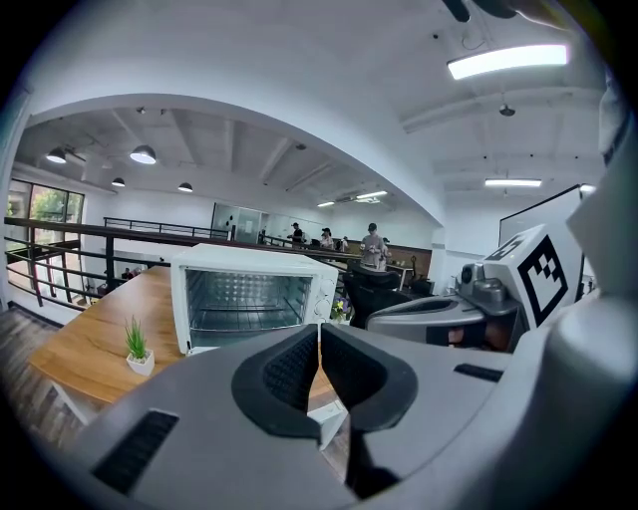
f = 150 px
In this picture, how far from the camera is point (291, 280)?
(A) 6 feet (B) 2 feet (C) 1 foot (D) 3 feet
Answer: B
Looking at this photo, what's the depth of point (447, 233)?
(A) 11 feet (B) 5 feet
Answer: A
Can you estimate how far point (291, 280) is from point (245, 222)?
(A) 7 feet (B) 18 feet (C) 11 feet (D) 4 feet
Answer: B
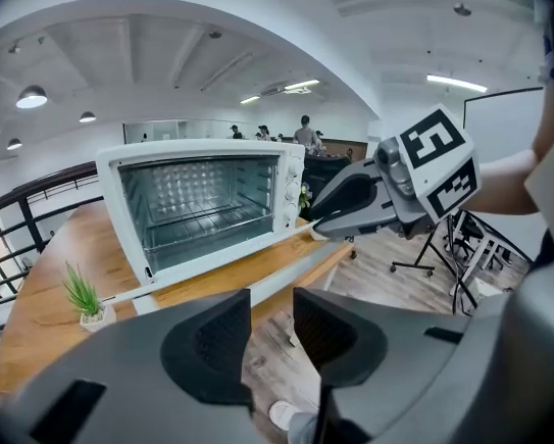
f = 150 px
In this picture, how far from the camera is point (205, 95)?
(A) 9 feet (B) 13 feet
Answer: B
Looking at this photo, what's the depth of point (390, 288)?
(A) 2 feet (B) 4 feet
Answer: B
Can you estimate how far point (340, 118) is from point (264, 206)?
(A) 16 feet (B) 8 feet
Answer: A
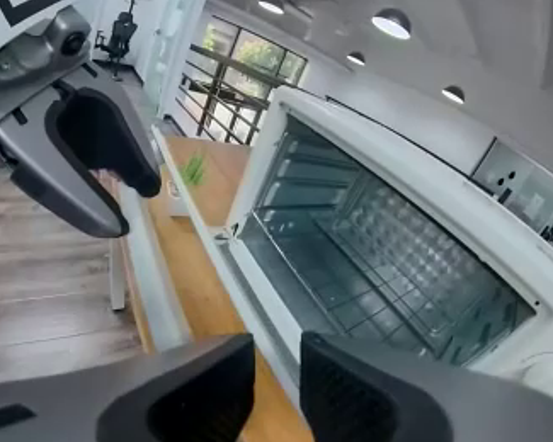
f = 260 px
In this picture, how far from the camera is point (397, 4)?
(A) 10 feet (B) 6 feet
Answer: A
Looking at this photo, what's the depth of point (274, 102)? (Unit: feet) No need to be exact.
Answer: 1 foot
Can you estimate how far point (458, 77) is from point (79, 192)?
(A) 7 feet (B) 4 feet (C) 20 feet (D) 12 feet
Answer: C
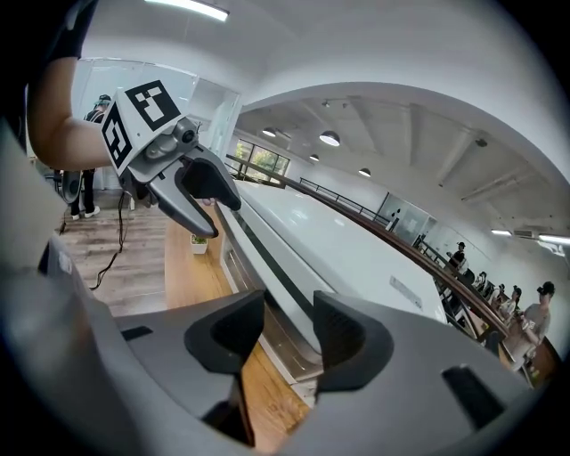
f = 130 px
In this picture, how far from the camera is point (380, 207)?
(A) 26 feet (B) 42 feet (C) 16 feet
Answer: C
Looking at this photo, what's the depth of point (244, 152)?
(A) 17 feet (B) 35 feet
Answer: A
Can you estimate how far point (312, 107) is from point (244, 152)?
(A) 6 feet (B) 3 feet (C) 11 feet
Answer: C
